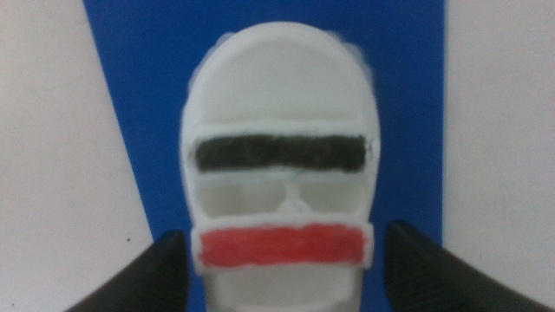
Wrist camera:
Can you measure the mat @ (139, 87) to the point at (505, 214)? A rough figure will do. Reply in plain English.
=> Estimated: 13 cm.
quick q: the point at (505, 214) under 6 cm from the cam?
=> No
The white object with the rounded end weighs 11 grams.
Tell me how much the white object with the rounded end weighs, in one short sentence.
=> It weighs 11 grams.
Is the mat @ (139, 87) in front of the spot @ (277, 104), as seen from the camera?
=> No
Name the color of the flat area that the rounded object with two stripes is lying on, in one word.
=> Blue
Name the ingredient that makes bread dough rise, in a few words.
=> Yeast, usually
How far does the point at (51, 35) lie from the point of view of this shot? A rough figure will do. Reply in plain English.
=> Close to 12 cm.
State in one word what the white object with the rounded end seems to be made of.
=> Plastic
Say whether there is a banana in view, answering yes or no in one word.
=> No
